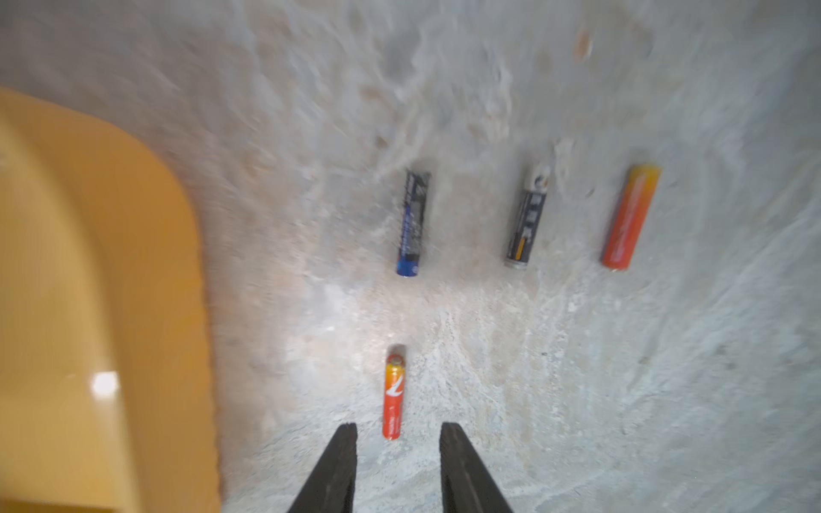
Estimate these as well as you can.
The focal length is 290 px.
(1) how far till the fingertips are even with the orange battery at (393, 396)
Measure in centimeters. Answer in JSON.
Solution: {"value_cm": 5}
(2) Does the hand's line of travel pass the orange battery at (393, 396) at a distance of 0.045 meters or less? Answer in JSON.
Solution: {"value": true}
